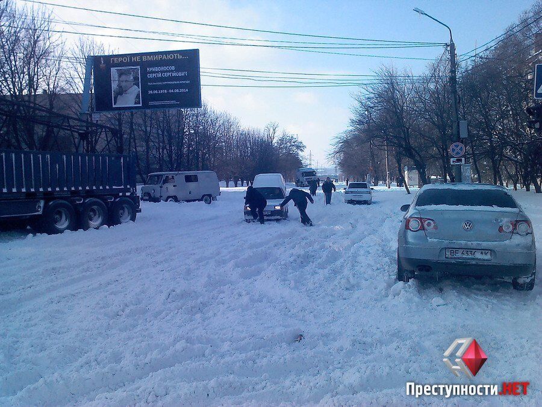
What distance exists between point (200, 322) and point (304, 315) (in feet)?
4.37

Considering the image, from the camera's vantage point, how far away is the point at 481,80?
1076 inches

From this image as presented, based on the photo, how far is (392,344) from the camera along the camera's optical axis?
14.8 ft

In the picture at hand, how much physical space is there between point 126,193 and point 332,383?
14.9 meters

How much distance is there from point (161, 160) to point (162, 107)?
26109 millimetres

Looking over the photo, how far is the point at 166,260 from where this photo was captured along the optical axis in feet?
30.3

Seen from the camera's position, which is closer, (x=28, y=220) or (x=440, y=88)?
(x=28, y=220)

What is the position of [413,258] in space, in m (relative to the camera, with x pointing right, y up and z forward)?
(2.06, -0.80, 6.21)

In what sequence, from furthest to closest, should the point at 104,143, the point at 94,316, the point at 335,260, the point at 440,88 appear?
the point at 104,143 > the point at 440,88 > the point at 335,260 > the point at 94,316

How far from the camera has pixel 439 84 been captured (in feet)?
105

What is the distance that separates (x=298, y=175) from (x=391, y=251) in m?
55.9

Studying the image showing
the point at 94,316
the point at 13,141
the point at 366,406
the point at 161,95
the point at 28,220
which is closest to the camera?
the point at 366,406

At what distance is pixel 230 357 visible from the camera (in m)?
4.27

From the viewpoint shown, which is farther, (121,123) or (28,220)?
(121,123)

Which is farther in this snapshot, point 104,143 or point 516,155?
point 104,143

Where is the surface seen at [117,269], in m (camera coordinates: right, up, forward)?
(-3.00, -1.30, 8.41)

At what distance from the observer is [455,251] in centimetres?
600

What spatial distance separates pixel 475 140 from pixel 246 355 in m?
27.4

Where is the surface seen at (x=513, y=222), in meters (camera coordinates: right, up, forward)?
(3.36, -0.26, 5.96)

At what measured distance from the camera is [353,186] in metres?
30.6

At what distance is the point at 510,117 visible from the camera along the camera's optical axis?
1091 inches

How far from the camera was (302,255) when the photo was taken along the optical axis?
9102 millimetres

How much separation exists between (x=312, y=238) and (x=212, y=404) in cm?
854
